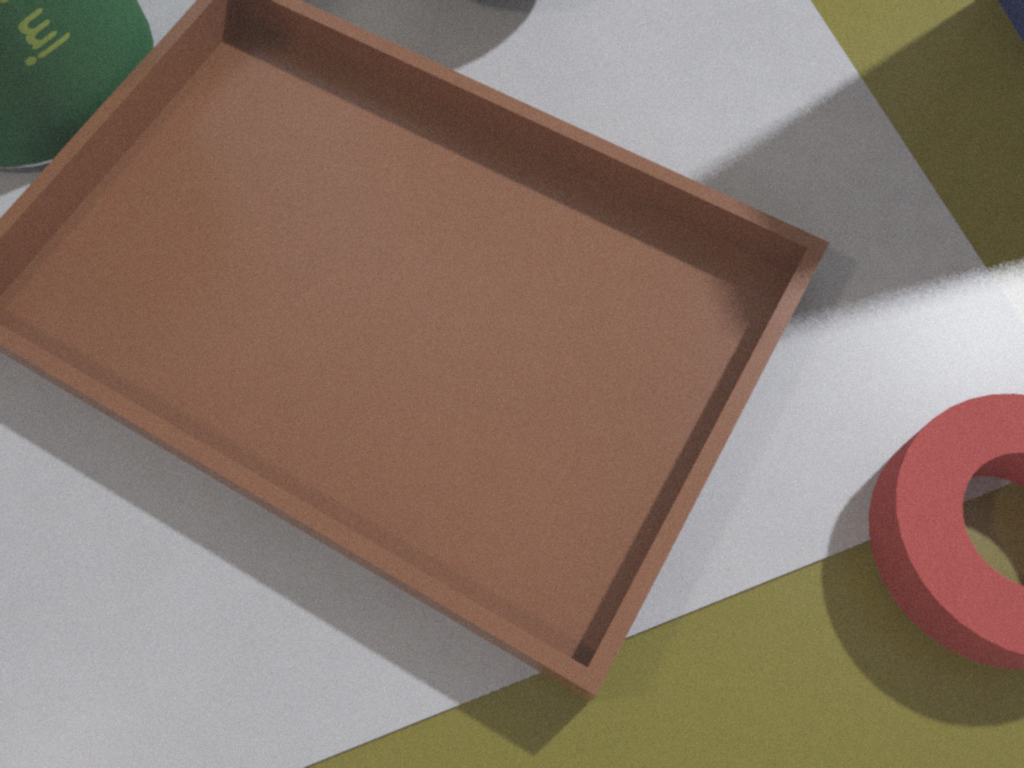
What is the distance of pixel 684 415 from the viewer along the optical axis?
244 millimetres

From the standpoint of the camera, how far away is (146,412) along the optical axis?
0.756 ft

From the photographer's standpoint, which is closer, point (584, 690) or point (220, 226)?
point (584, 690)

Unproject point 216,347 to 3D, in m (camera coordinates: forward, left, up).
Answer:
(0.253, 0.078, 0.010)

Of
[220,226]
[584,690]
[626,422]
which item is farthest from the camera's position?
[220,226]

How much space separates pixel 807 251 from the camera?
24.5 centimetres

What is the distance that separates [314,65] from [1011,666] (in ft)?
0.81

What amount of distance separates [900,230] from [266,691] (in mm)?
207

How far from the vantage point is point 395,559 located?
21.6cm

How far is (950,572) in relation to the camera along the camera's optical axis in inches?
8.35

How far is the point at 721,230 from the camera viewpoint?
259 mm

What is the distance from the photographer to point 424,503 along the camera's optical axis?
236mm

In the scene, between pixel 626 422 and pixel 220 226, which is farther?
pixel 220 226

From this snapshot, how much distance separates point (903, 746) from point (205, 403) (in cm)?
18.8

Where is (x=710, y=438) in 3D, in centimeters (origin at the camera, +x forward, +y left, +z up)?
(22.6, -4.7, -1.3)

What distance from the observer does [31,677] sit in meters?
0.22

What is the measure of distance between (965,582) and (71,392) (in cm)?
22.1

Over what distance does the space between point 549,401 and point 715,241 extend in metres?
0.07

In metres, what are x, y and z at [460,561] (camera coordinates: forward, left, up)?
(0.230, 0.012, -0.043)

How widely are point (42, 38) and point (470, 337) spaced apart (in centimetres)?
13.2

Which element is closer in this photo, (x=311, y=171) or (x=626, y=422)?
(x=626, y=422)

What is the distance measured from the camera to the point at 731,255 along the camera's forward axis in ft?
0.86

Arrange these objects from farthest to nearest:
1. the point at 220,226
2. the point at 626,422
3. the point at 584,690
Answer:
the point at 220,226, the point at 626,422, the point at 584,690
